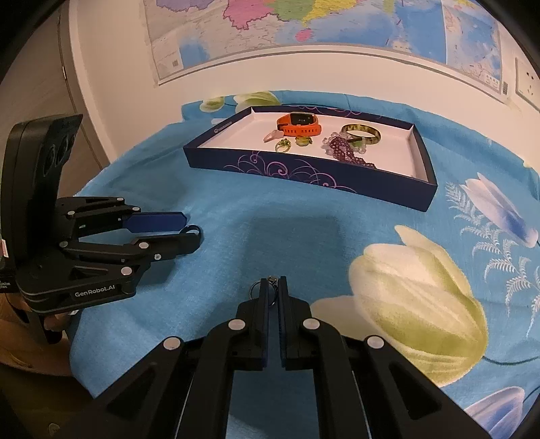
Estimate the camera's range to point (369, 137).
roughly 23.9 centimetres
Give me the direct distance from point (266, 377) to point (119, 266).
roughly 10.4 centimetres
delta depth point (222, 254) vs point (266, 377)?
roughly 6.2 centimetres
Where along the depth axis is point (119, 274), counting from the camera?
roughly 9.1 centimetres
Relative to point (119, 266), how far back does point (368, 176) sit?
roughly 6.6 centimetres
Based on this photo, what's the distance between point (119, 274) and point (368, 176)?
roughly 19.7 centimetres
